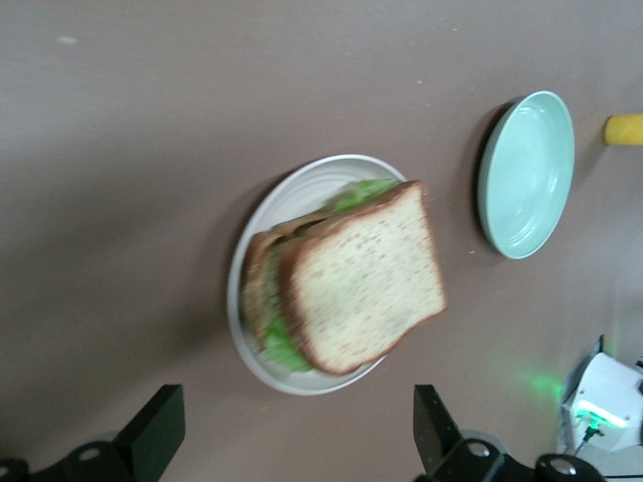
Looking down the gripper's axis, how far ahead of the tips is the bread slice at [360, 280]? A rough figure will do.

Around 0.11 metres.

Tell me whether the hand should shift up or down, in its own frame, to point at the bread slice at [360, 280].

Up.

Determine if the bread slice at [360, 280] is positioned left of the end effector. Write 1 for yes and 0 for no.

0

